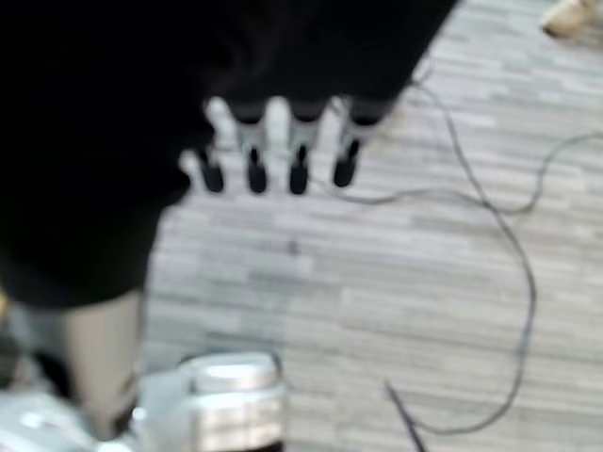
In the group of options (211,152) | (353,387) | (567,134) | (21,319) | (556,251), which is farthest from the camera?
(567,134)

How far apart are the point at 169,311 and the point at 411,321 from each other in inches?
15.09

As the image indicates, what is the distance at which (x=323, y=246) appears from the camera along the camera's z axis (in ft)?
1.641

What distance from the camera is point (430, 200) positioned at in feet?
1.761

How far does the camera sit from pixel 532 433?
396 mm

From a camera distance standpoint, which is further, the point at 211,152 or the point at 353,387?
the point at 353,387

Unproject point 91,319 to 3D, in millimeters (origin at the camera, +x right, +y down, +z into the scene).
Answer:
(-60, 26, 83)

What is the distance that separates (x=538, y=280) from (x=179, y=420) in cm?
56.7

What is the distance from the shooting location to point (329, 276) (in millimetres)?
480

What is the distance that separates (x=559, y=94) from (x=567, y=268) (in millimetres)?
422

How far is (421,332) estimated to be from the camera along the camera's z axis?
1.469 feet

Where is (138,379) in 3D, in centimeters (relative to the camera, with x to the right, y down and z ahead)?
(-6.4, 6.0, 11.5)

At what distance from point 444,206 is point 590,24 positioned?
0.746 metres

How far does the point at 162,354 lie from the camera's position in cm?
43.0

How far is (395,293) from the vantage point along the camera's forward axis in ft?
1.542

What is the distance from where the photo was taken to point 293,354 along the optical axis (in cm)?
43.4

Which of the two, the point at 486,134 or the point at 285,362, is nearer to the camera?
the point at 285,362

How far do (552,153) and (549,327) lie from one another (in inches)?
14.00

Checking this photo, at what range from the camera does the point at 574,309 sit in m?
0.461

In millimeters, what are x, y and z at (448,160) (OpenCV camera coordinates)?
(298, -141, 571)

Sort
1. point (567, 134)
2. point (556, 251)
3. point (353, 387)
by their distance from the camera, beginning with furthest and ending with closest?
point (567, 134) → point (556, 251) → point (353, 387)

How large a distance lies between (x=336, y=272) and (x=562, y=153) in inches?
20.96

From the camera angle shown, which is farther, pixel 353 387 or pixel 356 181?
pixel 356 181
